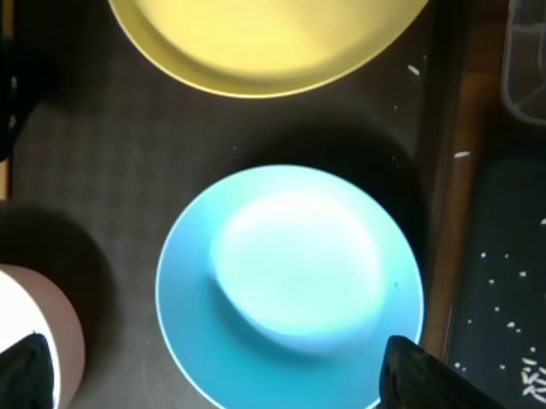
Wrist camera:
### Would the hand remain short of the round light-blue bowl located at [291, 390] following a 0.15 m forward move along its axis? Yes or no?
No.

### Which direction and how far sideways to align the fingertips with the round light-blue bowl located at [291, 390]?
4.0 cm right.

